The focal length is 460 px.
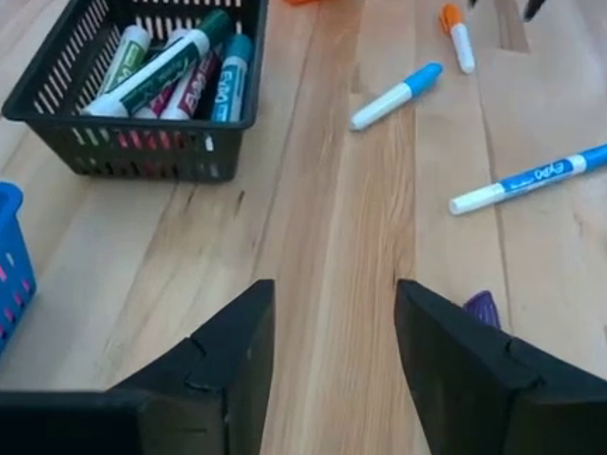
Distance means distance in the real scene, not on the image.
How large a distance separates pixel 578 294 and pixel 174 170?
0.208 meters

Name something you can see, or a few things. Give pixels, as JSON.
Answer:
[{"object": "purple-capped marker", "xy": [484, 308]}]

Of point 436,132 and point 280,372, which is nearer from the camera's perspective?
point 280,372

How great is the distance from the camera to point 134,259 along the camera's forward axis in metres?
0.218

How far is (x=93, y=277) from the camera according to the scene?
21.2 cm

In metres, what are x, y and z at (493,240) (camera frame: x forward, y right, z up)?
(0.236, 0.098, -0.007)

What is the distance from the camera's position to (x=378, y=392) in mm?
187

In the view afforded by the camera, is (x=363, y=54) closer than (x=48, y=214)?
No

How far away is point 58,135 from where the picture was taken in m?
0.207

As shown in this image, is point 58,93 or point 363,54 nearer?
point 58,93

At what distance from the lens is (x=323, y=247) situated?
228 millimetres

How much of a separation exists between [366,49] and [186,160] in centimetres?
18.0

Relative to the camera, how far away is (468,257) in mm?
229

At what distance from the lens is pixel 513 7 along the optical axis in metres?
0.383

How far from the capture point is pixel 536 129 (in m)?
0.290

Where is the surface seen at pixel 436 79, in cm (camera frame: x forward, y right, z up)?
(31.6, 9.2, 10.3)

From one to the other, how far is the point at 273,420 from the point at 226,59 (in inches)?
8.34

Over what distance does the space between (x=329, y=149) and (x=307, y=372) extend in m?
0.134
